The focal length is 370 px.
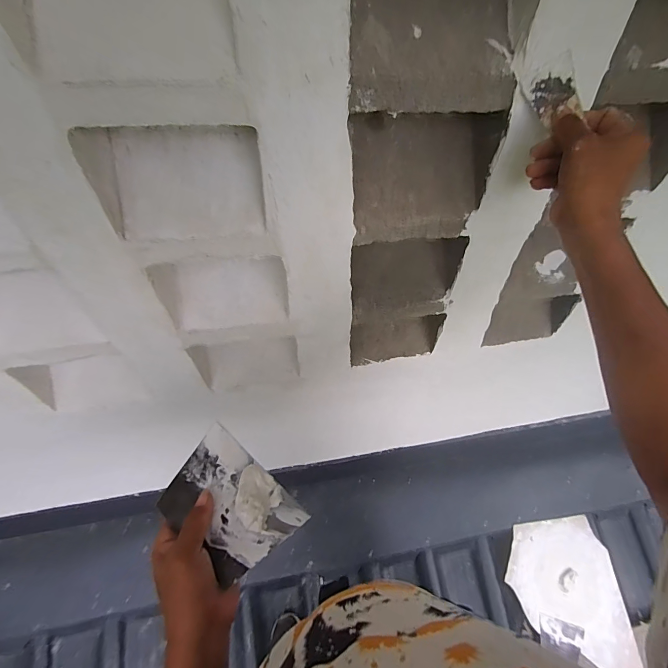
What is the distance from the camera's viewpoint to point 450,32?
1.057 feet

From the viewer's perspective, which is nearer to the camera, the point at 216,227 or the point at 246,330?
the point at 216,227

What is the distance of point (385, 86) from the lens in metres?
0.332

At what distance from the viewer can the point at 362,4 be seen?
315 millimetres

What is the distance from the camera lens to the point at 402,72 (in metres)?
0.327

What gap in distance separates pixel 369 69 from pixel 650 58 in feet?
0.972

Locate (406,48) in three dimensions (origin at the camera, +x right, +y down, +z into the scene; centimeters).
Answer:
(6.7, -26.4, 32.2)

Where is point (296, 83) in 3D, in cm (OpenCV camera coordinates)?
(-3.2, -22.2, 31.6)

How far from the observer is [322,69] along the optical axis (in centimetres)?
31.0

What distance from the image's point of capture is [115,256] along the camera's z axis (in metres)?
0.449

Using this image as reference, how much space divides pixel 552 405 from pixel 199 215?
4.048 feet

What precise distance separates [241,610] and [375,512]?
0.520 metres

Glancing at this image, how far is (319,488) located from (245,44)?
1.282 metres

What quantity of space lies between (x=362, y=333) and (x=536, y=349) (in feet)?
2.551

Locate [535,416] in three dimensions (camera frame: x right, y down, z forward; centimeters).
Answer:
(68.7, 27.8, 122.2)

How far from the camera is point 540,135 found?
0.373 meters

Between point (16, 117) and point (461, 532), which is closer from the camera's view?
point (16, 117)

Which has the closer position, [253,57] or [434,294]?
[253,57]

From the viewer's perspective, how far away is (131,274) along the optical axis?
18.50 inches

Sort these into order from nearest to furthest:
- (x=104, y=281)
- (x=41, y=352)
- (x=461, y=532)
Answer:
(x=104, y=281), (x=41, y=352), (x=461, y=532)

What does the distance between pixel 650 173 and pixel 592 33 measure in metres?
0.265

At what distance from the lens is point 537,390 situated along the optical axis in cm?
120.8

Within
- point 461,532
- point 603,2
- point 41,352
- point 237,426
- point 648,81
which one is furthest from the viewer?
point 461,532
